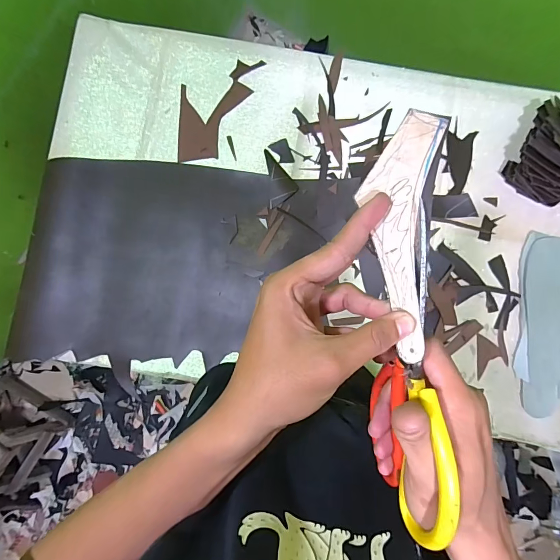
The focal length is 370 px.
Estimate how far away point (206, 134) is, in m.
0.647
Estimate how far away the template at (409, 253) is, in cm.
23.5
